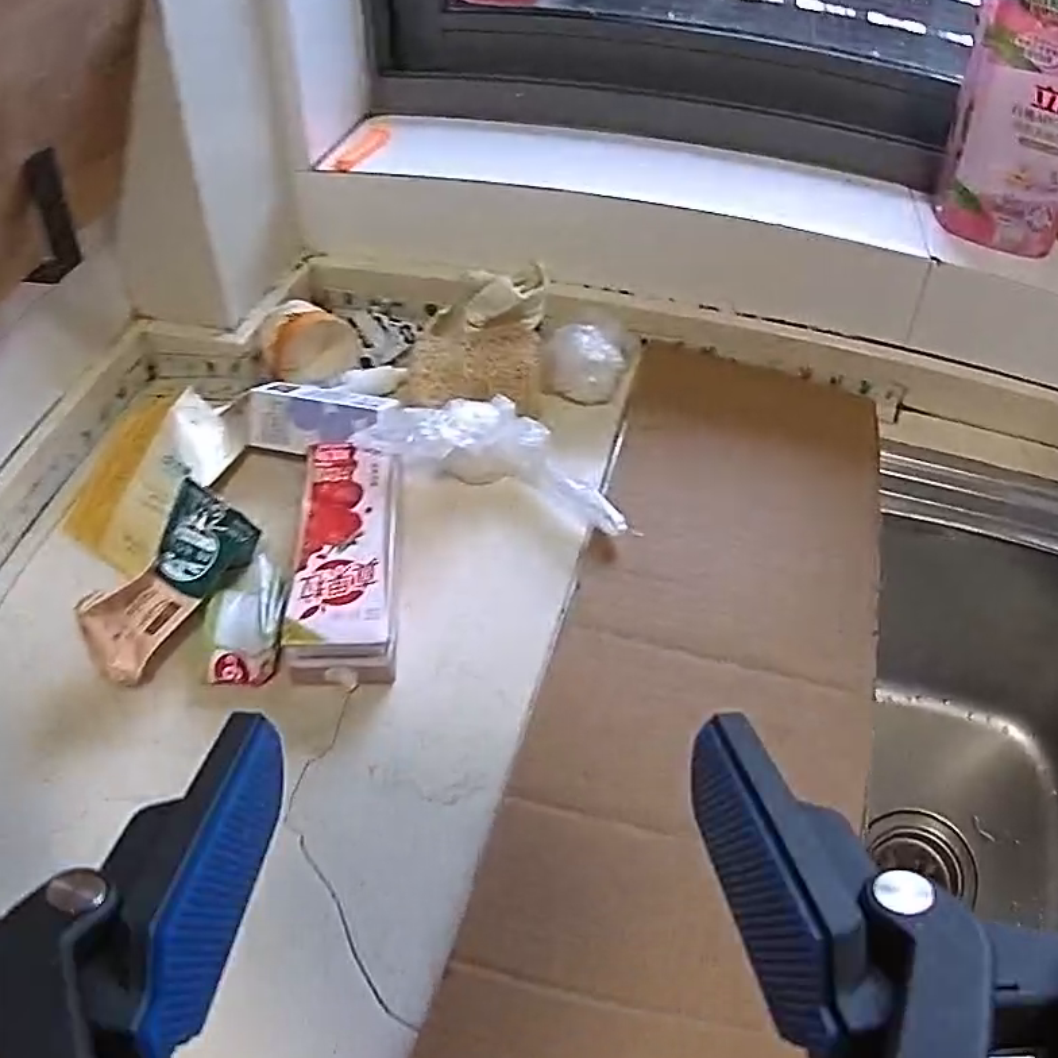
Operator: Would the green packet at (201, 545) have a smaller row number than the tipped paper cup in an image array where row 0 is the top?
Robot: no
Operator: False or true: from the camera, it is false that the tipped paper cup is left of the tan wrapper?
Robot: true
